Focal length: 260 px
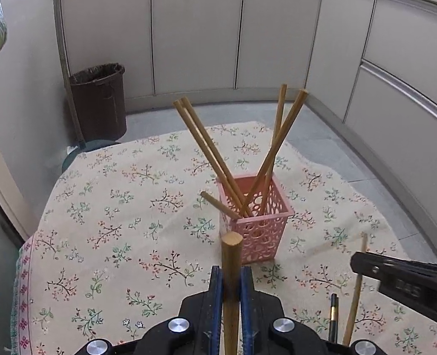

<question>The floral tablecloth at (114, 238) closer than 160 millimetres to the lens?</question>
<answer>no</answer>
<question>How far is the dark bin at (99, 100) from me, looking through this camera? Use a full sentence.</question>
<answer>From the viewpoint of this photo, the dark bin at (99, 100) is 909 millimetres away.</answer>
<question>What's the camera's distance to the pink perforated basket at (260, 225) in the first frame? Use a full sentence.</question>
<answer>Looking through the camera, the pink perforated basket at (260, 225) in the first frame is about 296 millimetres away.</answer>
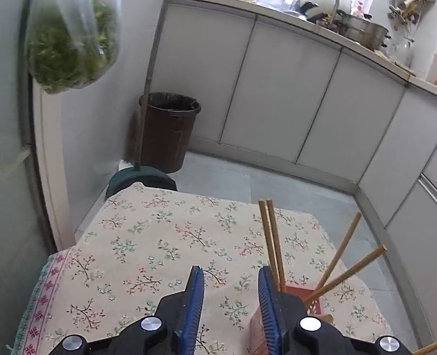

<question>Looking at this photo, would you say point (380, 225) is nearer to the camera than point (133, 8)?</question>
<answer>no</answer>
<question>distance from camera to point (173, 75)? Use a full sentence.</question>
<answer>Measured from the camera, point (173, 75) is 1134 millimetres away.</answer>
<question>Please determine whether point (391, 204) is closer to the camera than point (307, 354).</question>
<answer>no</answer>
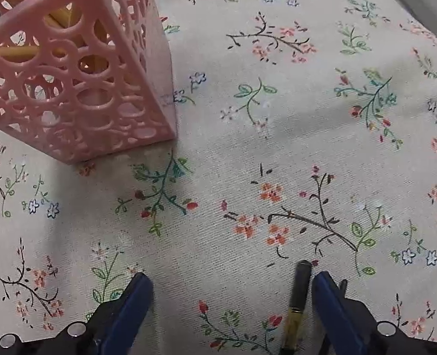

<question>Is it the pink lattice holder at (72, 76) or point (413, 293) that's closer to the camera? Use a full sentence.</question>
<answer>Depth-wise, of the pink lattice holder at (72, 76) and point (413, 293), the nearer is the pink lattice holder at (72, 76).</answer>
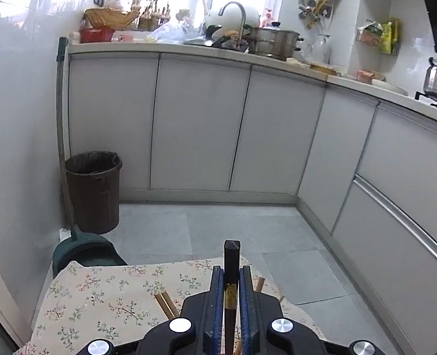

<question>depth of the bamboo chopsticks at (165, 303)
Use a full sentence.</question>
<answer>The z-distance from the camera to the bamboo chopsticks at (165, 303) is 294 millimetres.</answer>
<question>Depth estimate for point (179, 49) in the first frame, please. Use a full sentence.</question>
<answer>The depth of point (179, 49) in the first frame is 1103 millimetres.</answer>
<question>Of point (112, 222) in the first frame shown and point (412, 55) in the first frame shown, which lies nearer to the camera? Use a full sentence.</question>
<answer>Between point (112, 222) in the first frame shown and point (412, 55) in the first frame shown, the one closer to the camera is point (112, 222) in the first frame shown.</answer>
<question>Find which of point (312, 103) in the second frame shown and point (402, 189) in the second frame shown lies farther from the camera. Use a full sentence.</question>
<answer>Comparing how far point (312, 103) in the second frame shown and point (402, 189) in the second frame shown are from the camera, the farther is point (312, 103) in the second frame shown.</answer>
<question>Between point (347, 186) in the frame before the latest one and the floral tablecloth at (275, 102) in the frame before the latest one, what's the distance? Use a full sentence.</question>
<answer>The distance from point (347, 186) in the frame before the latest one to the floral tablecloth at (275, 102) in the frame before the latest one is 57 millimetres.</answer>
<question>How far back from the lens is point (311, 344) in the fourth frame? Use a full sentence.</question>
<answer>The range from the camera to point (311, 344) in the fourth frame is 62 millimetres.</answer>
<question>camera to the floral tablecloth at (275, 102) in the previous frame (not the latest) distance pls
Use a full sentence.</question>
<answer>The depth of the floral tablecloth at (275, 102) in the previous frame (not the latest) is 133 millimetres.</answer>
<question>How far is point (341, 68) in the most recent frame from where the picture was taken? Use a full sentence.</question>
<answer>The depth at point (341, 68) in the most recent frame is 1463 millimetres.</answer>
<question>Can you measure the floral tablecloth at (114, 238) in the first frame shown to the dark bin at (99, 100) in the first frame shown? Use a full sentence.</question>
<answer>A straight line from the floral tablecloth at (114, 238) in the first frame shown to the dark bin at (99, 100) in the first frame shown would be 729 millimetres long.</answer>
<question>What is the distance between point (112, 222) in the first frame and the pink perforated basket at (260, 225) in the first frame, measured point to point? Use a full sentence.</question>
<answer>The estimated distance from the pink perforated basket at (260, 225) in the first frame to point (112, 222) in the first frame is 243 millimetres.</answer>
